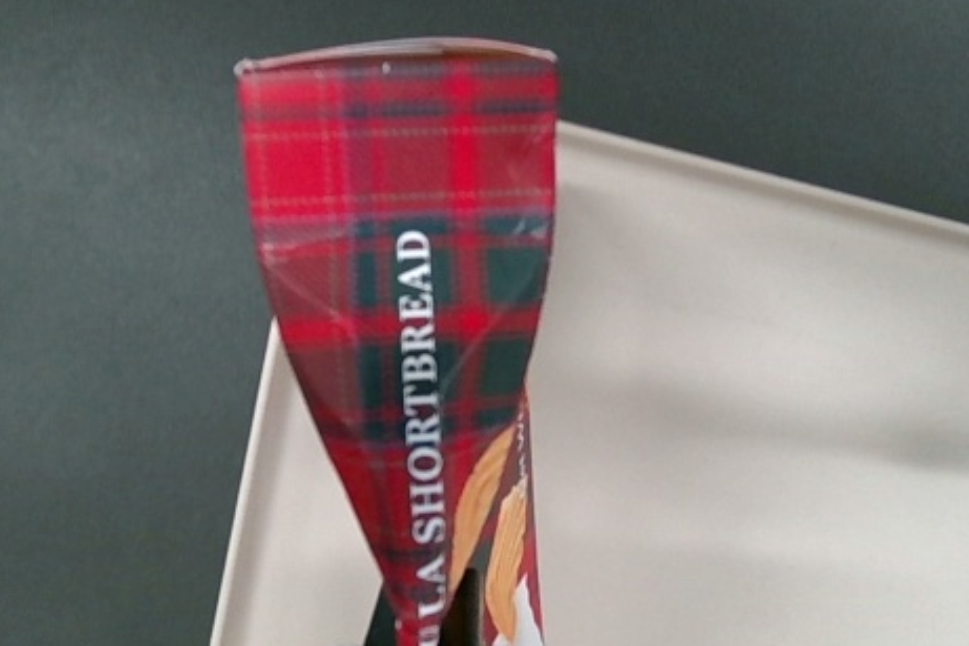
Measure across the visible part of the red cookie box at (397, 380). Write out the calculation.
Real size ~ 7.6 cm
Edge pixels: (397, 43), (397, 613)
Apparent size = 613 - 43 = 570 px
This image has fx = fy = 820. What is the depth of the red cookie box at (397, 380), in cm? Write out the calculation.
Depth = focal length * real size / apparent size = 820 * 7.6 / 570 = 10.9 cm
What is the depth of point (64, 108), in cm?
25.2
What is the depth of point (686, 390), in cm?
28.3
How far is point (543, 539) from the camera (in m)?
0.283
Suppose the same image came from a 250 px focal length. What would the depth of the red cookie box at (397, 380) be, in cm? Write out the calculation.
Depth = focal length * real size / apparent size = 250 * 7.6 / 570 = 3.3 cm
